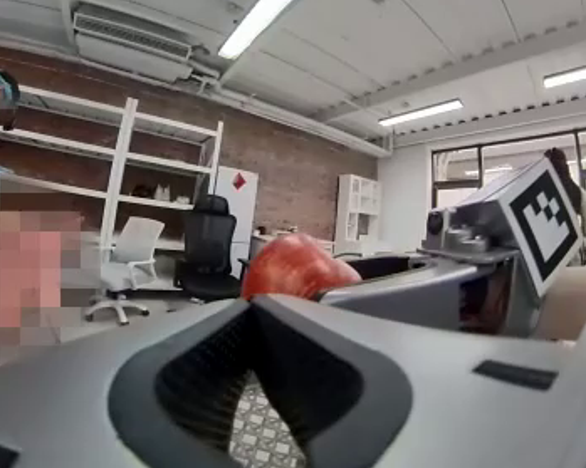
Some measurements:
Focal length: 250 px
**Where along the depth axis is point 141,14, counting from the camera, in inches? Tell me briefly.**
Point 141,14 appears at a camera distance of 55 inches.

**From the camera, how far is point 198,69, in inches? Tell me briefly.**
Looking through the camera, point 198,69 is about 91 inches away.

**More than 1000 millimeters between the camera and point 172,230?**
Yep

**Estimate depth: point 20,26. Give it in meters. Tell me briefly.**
From the lens, point 20,26 is about 1.10 meters away.

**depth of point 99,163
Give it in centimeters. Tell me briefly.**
In camera coordinates, point 99,163 has a depth of 211 centimeters.

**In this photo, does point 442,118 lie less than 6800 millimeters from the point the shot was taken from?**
Yep

